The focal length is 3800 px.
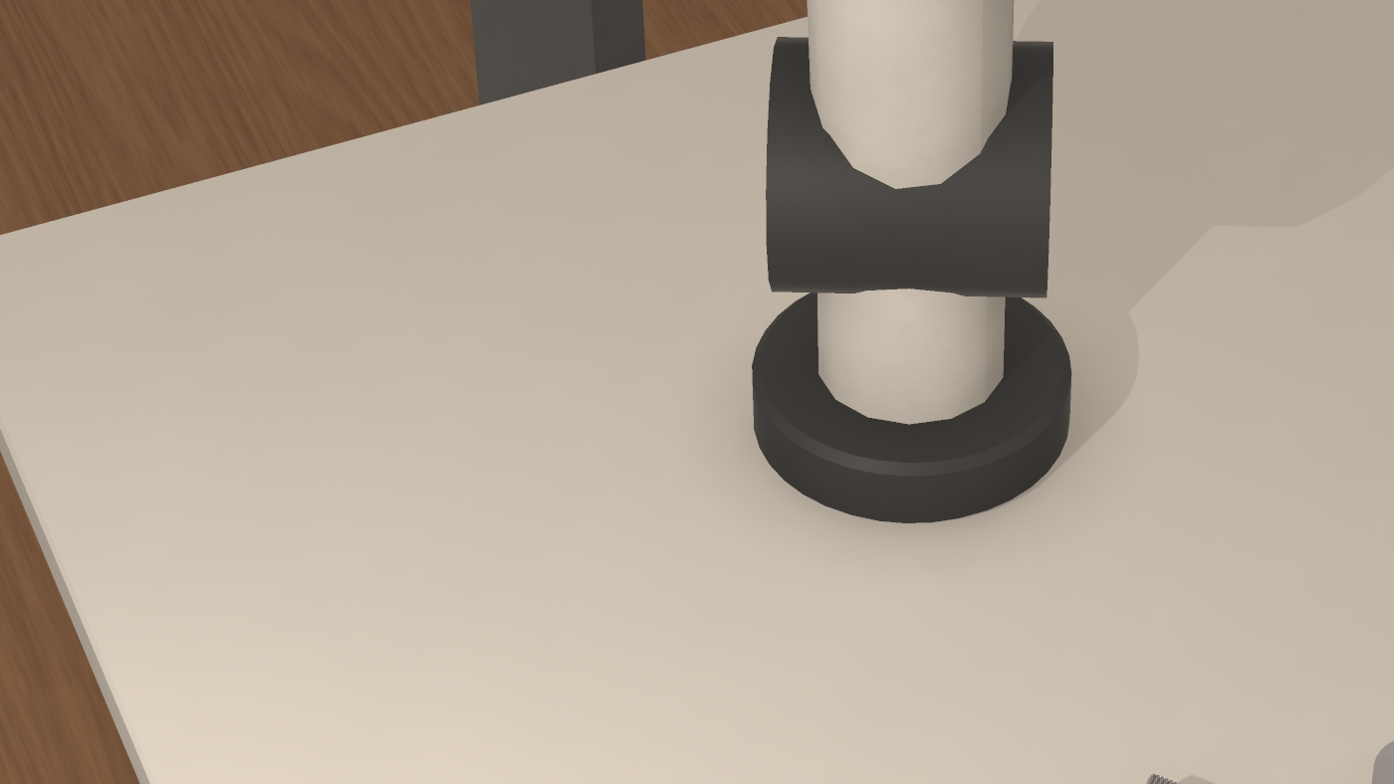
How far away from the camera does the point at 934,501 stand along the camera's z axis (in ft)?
5.32

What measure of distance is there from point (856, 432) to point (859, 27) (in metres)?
0.22

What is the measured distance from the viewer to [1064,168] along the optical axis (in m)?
1.82

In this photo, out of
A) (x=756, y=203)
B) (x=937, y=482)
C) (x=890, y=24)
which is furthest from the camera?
(x=756, y=203)

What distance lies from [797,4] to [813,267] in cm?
177.7

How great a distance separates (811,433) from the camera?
162.7 cm

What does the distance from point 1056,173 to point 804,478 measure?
26.1cm

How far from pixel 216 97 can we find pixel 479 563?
5.523ft

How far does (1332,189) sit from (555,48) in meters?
0.88

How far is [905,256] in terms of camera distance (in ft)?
5.10

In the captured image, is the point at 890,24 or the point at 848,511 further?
the point at 848,511

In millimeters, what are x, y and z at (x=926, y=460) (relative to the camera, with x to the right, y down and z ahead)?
(97, 29, 1611)

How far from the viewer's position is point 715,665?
1.57 m

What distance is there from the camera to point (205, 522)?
1649 mm

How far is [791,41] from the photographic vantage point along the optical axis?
1583 mm

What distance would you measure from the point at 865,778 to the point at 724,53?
0.50 meters

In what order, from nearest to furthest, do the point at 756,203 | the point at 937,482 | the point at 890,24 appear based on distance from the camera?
the point at 890,24 → the point at 937,482 → the point at 756,203

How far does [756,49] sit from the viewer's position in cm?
190.1

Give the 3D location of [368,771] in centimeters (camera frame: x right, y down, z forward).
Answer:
(-13.2, 15.3, 153.3)

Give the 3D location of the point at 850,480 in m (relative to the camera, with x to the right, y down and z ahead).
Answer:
(0.066, 0.038, 1.620)

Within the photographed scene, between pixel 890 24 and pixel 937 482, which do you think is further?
pixel 937 482

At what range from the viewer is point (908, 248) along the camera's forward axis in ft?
5.09
